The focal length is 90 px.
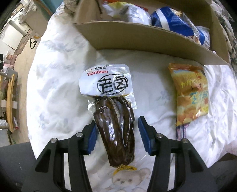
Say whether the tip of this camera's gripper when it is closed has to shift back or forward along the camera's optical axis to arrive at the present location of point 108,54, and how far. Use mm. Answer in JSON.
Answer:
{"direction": "forward", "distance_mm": 20}

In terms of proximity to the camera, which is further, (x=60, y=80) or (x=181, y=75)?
(x=60, y=80)

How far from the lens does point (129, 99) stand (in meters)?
0.114

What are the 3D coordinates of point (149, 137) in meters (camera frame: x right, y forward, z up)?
(0.027, 0.074, -0.039)

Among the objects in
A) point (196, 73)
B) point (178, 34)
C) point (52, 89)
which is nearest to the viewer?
point (178, 34)

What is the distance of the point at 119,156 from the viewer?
85 millimetres

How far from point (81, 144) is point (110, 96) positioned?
64 millimetres

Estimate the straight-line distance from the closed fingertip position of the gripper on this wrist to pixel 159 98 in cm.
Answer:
7.3

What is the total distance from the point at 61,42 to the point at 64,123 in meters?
0.181

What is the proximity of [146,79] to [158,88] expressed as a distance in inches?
1.00

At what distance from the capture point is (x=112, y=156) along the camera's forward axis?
8.5 cm

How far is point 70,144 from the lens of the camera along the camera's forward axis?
59 mm

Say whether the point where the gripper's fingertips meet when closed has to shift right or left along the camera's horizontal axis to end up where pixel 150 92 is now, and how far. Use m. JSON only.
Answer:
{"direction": "right", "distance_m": 0.050}

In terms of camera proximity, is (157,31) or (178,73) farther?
(178,73)

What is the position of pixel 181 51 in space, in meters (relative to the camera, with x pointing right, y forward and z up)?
(0.105, 0.116, 0.073)

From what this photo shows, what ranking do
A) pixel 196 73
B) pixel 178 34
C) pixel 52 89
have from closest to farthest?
1. pixel 178 34
2. pixel 196 73
3. pixel 52 89

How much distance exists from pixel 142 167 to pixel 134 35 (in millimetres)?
199

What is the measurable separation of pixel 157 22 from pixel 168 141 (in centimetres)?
15.0

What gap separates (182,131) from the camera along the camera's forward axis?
0.125m

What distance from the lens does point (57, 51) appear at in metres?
0.154

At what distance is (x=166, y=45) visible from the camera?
10.4 cm

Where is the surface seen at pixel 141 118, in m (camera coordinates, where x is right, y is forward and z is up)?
(0.027, 0.106, -0.029)

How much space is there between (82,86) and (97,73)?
26mm

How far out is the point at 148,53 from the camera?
15.1cm

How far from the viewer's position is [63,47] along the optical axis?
15.6 centimetres

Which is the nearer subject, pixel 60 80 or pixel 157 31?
pixel 157 31

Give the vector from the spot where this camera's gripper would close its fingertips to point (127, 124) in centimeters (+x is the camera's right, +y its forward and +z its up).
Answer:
(1.0, -3.1, 0.1)
